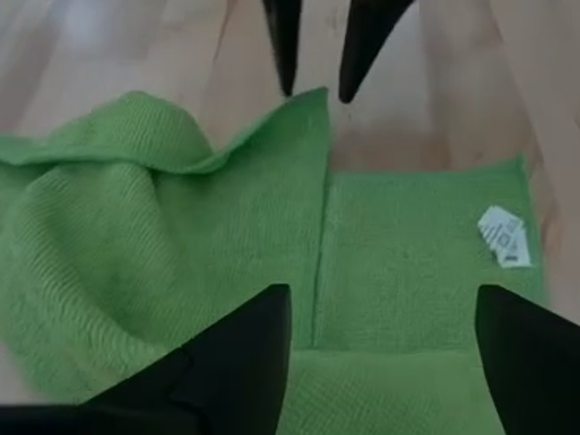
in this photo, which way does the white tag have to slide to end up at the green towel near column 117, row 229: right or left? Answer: left
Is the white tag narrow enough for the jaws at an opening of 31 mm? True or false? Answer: true
